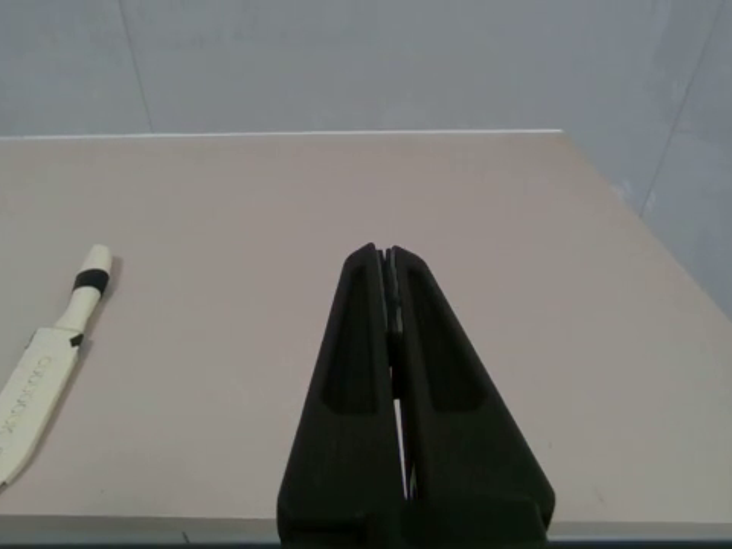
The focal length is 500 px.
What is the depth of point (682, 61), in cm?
67.5
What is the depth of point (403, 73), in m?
0.692
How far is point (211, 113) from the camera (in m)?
0.724
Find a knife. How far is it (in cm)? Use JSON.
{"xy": [29, 386], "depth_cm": 32.8}
